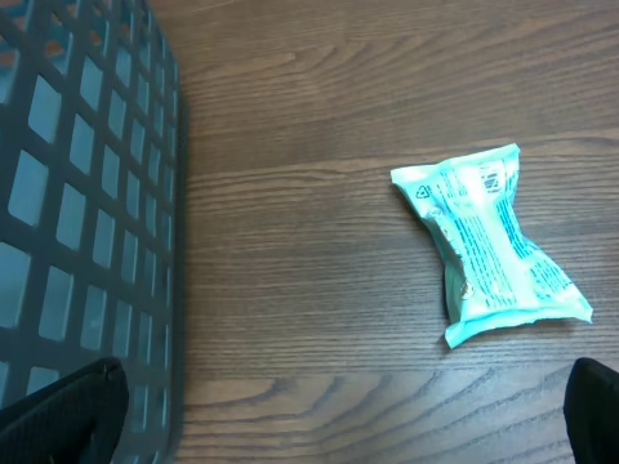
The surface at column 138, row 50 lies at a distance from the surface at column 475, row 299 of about 25 centimetres.
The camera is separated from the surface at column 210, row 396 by 28 centimetres.
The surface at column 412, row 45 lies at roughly 36 centimetres from the camera.
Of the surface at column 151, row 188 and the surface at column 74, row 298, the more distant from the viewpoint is the surface at column 151, row 188.
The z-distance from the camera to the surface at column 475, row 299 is 23 centimetres.
